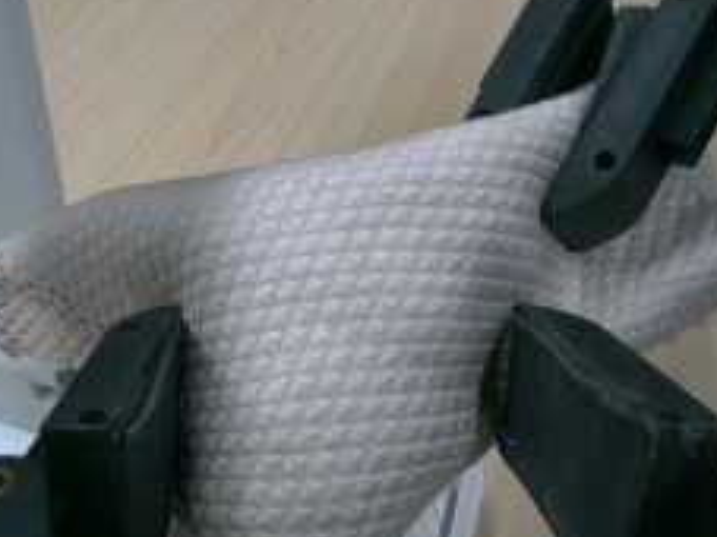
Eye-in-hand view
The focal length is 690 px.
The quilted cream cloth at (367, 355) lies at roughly 0.093 m from the camera.
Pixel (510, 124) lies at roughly 0.106 m from the camera.
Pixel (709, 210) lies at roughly 0.122 m from the camera.
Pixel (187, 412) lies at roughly 0.089 m from the camera.
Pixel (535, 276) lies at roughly 0.110 m from the camera.
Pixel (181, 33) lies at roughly 0.400 m from the camera.
